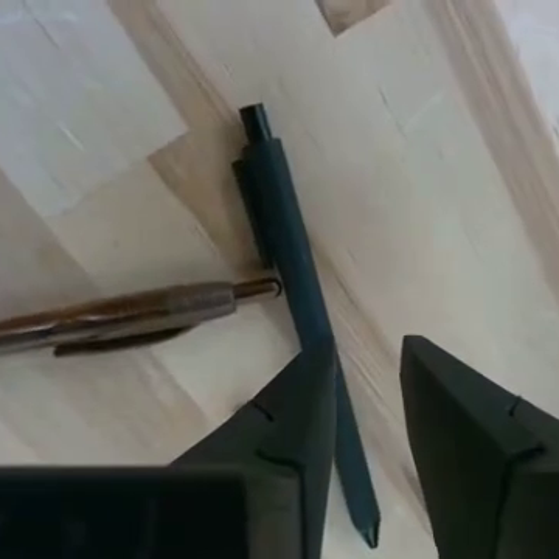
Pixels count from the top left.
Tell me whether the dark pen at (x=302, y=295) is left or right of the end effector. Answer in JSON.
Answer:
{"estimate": "left"}
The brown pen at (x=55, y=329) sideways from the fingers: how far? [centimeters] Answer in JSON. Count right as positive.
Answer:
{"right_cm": -8.3}
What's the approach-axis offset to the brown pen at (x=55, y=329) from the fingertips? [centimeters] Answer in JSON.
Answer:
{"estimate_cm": 2.2}
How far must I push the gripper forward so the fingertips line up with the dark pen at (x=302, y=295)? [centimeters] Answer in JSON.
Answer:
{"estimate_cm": 3.6}
